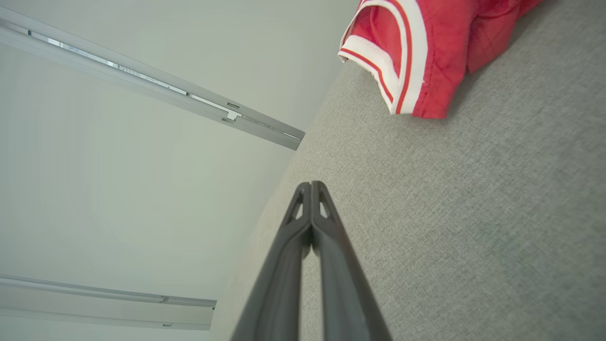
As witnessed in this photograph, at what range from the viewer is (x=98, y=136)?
24.24 inches

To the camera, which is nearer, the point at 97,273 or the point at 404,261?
the point at 404,261

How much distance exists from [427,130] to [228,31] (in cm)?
55.1

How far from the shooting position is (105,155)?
64.4 cm

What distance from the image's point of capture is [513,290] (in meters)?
0.116

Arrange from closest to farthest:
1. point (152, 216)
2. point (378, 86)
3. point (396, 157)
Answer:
point (396, 157), point (378, 86), point (152, 216)

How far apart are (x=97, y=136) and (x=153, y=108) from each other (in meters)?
0.177

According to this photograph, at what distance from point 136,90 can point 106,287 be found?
32.31 inches

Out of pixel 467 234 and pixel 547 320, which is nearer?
pixel 547 320

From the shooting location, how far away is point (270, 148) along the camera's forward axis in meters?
0.750

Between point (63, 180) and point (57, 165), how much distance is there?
5.3 centimetres

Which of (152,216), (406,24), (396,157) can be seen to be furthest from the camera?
(152,216)

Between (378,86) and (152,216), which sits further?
(152,216)

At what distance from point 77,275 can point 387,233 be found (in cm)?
117.7

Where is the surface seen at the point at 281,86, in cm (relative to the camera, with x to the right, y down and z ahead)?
(-5.5, -23.5, 65.2)

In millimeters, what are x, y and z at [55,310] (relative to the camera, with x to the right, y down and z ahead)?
(-1024, 584, 895)

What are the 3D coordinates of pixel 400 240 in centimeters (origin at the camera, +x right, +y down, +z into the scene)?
(7.8, 5.5, 18.2)

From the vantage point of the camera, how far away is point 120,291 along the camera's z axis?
91.7 cm

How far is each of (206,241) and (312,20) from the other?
81.9 cm

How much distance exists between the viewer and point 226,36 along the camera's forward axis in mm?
558

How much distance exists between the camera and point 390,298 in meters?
0.174

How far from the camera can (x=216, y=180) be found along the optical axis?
0.763 m

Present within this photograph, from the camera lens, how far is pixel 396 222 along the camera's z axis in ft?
0.623
